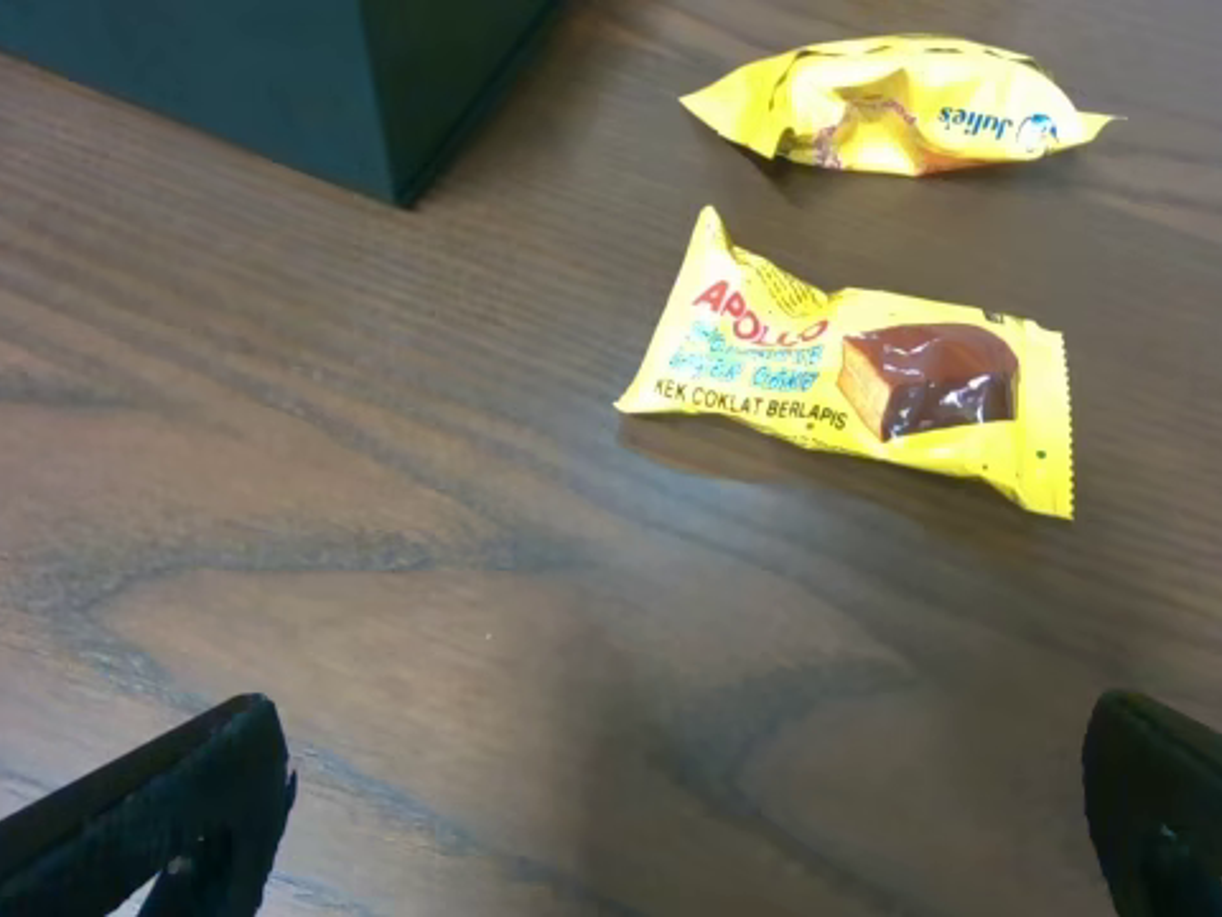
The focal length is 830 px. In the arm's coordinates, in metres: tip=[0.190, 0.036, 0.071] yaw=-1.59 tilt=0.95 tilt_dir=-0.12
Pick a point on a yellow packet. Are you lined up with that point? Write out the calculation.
Yellow packet: at (920, 383)
Where the gripper would land if lowered vertically: (616, 827)
Offset right in the picture ≈ 0.066 m
Offset up in the picture ≈ 0.094 m
Picture right, in the arm's axes = (cos(yaw), sin(yaw)) = (cos(-1.59), sin(-1.59)) = (-0.019, -1.000)
Picture up, in the arm's axes = (-sin(yaw), cos(yaw)) = (1.000, -0.019)
Move = offset right * picture right + offset up * picture up = 0.066 * (-0.019, -1.000) + 0.094 * (1.000, -0.019) = (0.093, -0.068) m
Goal = tip + move = (0.190, 0.036) + (0.093, -0.068) = (0.283, -0.032) m
Distance to move = sqrt(0.093^2 + (-0.068)^2) = 0.115 m
Lined up (within 0.02 m)? 0.115 >= 0.02, so no
